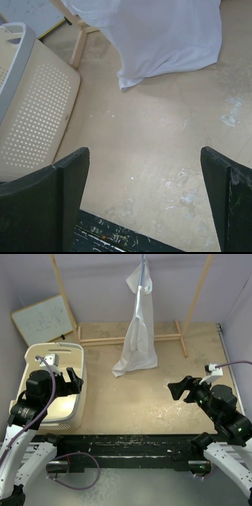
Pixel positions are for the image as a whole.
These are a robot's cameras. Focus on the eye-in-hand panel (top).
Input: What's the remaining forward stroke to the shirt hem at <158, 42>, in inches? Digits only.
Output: 13.1
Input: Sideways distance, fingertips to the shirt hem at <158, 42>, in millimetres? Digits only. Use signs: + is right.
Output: +28
